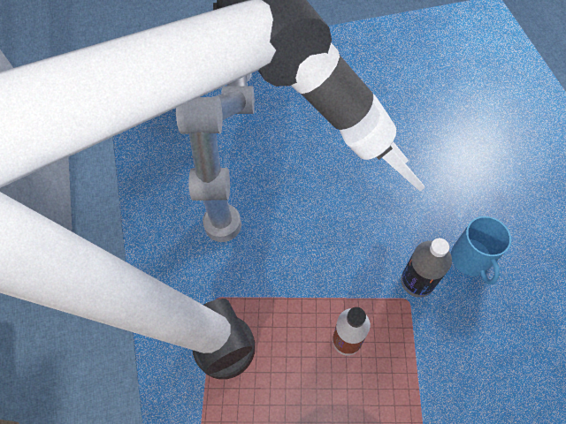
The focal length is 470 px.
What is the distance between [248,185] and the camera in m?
1.07

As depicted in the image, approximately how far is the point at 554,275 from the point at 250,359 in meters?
0.64

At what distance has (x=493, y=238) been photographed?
934 millimetres

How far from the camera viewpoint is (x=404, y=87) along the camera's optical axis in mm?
1193

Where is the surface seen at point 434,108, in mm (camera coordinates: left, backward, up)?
(-377, -1158, 258)

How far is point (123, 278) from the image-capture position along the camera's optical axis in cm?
46.6

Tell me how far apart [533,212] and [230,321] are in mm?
700

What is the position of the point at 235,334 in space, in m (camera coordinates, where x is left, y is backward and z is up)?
(0.077, -0.776, -0.199)

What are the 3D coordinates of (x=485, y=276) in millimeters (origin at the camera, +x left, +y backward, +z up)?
(-400, -917, -129)

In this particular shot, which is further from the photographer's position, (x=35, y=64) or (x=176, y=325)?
(x=176, y=325)

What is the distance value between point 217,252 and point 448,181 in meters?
0.54

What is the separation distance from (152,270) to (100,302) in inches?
21.44

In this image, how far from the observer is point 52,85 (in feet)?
1.03

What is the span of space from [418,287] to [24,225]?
0.71 m

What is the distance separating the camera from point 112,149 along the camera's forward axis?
217.9 centimetres

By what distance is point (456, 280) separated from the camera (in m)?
0.95

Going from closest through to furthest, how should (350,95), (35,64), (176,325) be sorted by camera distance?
(35,64)
(350,95)
(176,325)

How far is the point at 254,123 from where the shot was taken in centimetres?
115.0

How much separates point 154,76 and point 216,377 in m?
0.63

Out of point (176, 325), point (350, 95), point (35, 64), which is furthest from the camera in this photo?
point (176, 325)

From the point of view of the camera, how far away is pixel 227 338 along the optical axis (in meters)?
0.77
